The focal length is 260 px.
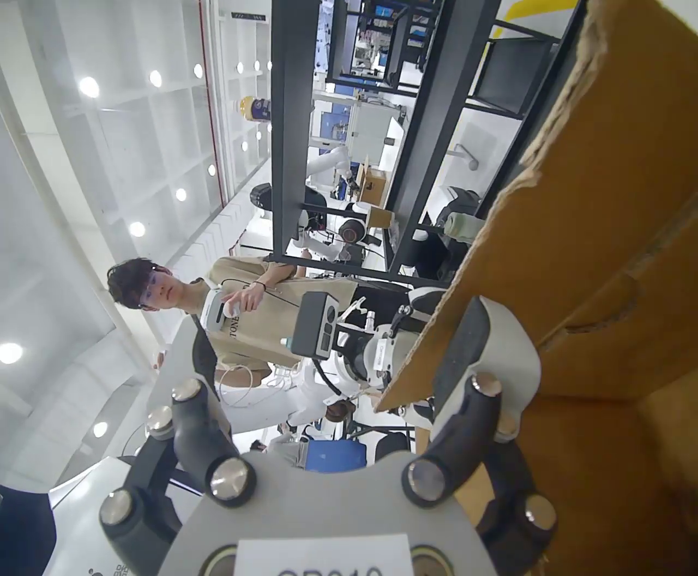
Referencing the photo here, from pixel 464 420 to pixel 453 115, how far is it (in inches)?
22.43

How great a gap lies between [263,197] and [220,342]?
95.1 centimetres

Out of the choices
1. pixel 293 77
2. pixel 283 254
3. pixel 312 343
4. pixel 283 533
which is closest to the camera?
pixel 283 533

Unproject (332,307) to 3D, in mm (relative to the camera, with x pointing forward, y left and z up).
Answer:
(281, 7, -20)

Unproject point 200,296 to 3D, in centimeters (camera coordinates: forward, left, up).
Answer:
(93.9, 49.3, -2.7)

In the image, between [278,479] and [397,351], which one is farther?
[397,351]

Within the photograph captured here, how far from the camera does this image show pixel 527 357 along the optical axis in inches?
2.95

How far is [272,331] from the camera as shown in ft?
2.824

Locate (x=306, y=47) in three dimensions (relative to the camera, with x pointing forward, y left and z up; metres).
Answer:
(0.538, 0.070, 0.524)

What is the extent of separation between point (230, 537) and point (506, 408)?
76 mm

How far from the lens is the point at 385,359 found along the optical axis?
27.8 cm

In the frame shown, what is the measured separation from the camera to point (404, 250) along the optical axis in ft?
2.189

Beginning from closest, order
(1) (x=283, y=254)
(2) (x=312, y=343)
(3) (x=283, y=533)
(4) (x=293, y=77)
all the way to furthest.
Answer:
(3) (x=283, y=533), (2) (x=312, y=343), (4) (x=293, y=77), (1) (x=283, y=254)

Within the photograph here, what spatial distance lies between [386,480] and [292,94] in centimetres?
63.8

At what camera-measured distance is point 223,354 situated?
889 mm

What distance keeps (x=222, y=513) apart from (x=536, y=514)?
0.248 feet

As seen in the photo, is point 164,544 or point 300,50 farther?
point 300,50

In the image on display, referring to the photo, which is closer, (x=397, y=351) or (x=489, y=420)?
(x=489, y=420)

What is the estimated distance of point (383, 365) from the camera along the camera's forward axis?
27.9 centimetres

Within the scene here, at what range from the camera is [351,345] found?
0.329 m

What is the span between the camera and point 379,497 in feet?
0.195

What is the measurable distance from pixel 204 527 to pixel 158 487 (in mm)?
23

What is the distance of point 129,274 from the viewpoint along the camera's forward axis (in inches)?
32.99
